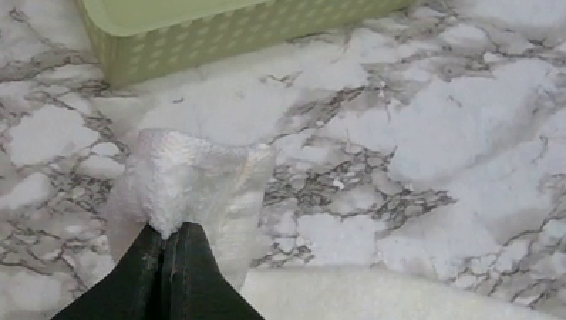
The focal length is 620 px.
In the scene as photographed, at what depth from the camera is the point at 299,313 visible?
0.403m

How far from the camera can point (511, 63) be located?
0.540 m

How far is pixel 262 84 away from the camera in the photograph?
17.97 inches

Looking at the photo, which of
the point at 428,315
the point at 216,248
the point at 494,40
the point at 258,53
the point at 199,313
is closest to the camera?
the point at 199,313

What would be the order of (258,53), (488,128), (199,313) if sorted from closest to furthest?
(199,313) < (258,53) < (488,128)

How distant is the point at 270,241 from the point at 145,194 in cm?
28.2

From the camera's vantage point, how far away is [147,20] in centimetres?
44.2

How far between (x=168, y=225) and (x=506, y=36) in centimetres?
48.0

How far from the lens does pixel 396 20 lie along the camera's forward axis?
51.8 cm

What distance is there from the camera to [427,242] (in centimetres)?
45.2

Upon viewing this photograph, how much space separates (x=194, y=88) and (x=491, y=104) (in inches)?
9.49

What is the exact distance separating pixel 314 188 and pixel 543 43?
26.2cm

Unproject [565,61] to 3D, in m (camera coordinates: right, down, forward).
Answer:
(0.237, -0.084, 0.560)

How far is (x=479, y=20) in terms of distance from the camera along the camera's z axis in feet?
1.793

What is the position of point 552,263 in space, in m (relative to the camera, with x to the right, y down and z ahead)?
(0.194, 0.076, 0.479)

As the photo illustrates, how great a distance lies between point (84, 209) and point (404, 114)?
0.250 meters

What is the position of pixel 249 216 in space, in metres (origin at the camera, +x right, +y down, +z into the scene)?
(-0.009, 0.015, 0.163)

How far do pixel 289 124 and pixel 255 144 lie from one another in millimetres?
32

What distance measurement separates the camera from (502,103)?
52.1 cm

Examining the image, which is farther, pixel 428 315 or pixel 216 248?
pixel 428 315

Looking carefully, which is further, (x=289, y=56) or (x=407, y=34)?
(x=407, y=34)

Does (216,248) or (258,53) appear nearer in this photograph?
(216,248)

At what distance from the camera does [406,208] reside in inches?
17.99
